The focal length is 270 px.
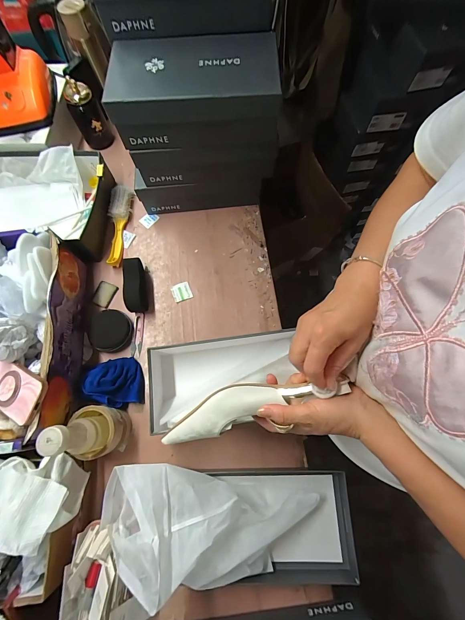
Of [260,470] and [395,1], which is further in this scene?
[395,1]

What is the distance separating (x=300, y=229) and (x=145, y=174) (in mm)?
713

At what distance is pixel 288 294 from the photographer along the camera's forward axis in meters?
1.359

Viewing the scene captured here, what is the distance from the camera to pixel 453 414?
0.655ft

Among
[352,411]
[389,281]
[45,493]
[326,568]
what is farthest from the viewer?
[326,568]

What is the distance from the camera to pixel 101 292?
0.651 metres

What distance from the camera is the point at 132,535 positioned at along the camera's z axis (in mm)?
428

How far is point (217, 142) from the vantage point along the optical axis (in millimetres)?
521

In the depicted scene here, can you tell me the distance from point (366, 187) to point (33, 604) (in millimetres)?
1403

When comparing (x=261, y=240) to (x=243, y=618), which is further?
(x=261, y=240)

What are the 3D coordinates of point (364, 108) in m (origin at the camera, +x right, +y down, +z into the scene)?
(0.467, -0.713, 0.967)

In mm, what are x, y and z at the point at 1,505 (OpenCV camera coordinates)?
(-339, 287, 401)

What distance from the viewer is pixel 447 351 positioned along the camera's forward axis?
0.692 ft

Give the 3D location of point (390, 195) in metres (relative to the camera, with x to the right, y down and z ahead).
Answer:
(0.205, -0.149, 0.355)

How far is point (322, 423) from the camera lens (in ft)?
1.014

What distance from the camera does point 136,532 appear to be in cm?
42.9

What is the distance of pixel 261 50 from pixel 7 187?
2.106 feet

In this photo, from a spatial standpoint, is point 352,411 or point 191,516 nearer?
point 352,411

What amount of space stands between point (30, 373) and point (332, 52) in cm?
115.3

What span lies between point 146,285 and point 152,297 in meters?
0.033

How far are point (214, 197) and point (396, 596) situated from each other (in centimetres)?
147.7

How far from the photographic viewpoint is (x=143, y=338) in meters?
0.620

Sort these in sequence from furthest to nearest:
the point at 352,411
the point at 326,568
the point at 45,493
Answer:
the point at 326,568 → the point at 45,493 → the point at 352,411
